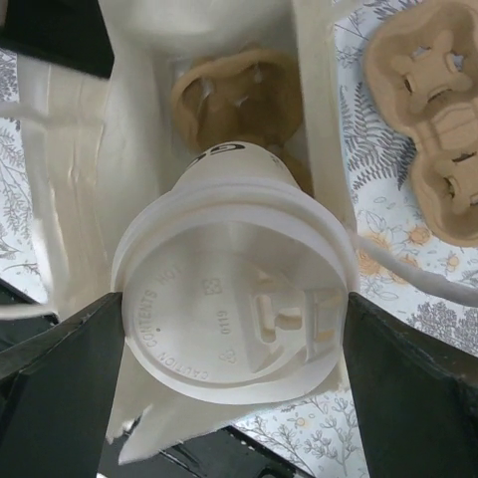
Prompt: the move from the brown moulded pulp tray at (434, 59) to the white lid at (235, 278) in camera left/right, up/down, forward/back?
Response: 18.7 centimeters left; 18.4 centimeters down; 26.5 centimeters back.

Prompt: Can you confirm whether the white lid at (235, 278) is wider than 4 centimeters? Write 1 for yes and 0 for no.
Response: 1

